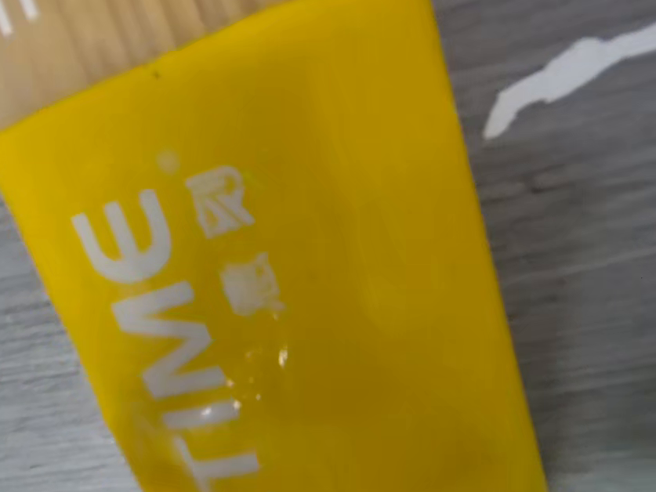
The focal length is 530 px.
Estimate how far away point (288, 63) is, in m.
0.071
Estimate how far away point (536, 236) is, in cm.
10.0
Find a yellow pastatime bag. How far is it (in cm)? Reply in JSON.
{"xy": [243, 197], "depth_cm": 7.6}
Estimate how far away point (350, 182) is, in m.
0.075
